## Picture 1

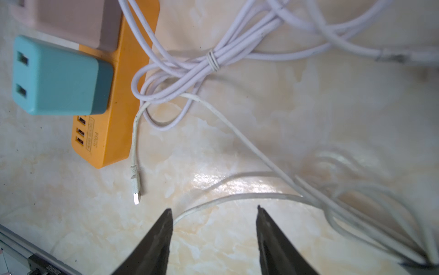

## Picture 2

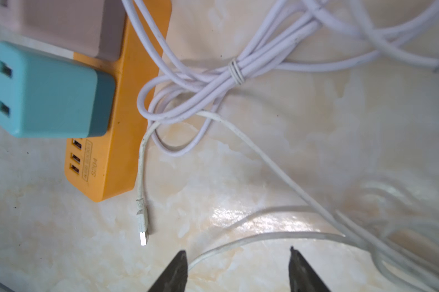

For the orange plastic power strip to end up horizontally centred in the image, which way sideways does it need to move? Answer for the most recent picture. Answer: Right
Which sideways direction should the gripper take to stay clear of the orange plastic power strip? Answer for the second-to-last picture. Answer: Right
